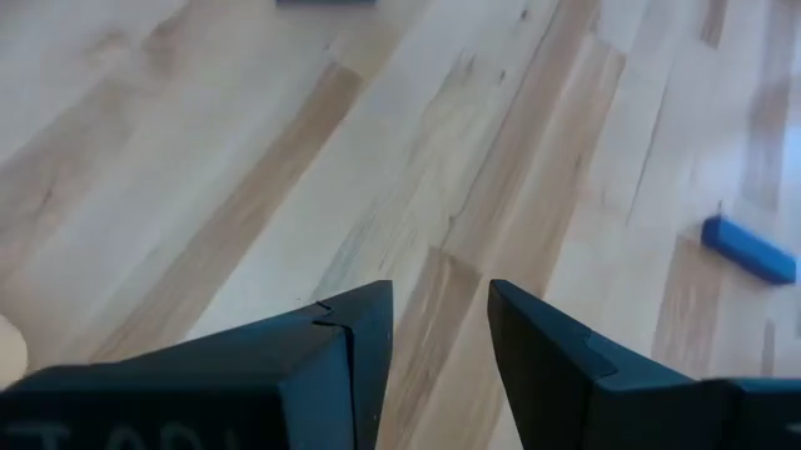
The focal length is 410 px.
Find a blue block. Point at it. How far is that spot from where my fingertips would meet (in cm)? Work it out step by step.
Where the fingertips would meet: pixel (442, 300), depth ~ 11.0 cm
Blue block: pixel (739, 244), depth ~ 31.2 cm
Ahead = object depth - fingertip depth = 31.2 - 11.0 = 20.2 cm
Right of the fingertips ~ 25.0 cm
Down from the fingertips ~ -0.8 cm
Total distance = sqrt(ahead**2 + right**2 + down**2) = sqrt(20.2**2 + 25.0**2 + (-0.8)**2) = 32.2 cm
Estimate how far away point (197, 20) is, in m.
0.269
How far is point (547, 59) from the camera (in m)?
0.342
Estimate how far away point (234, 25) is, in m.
0.275
